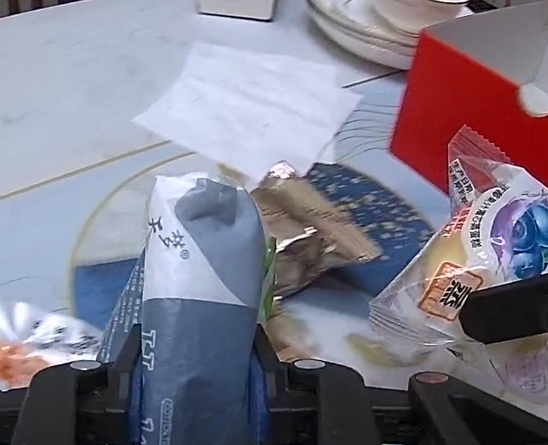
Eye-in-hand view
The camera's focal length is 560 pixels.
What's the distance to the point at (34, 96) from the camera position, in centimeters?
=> 44.9 cm
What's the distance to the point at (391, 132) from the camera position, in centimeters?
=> 44.4 cm
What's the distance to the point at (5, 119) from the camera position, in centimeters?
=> 42.0 cm
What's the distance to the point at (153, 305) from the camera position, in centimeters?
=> 12.1 cm
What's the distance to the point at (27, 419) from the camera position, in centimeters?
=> 7.7 cm
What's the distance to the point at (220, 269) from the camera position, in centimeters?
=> 12.6 cm
